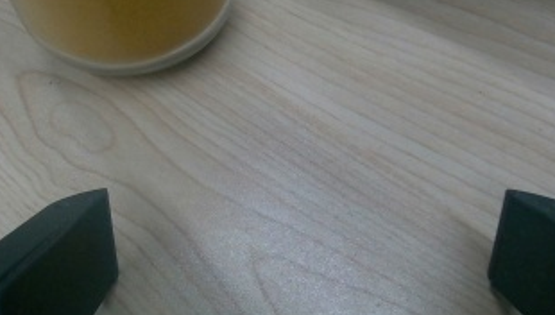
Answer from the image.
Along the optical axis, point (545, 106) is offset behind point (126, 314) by 1.9 inches.
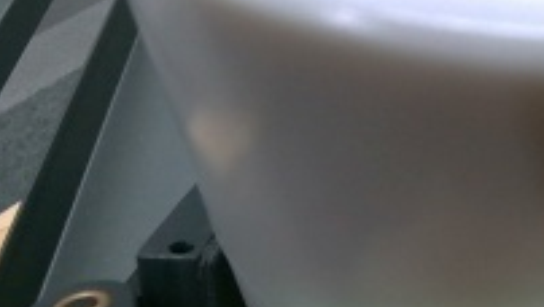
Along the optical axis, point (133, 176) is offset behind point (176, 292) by 4.9 inches.
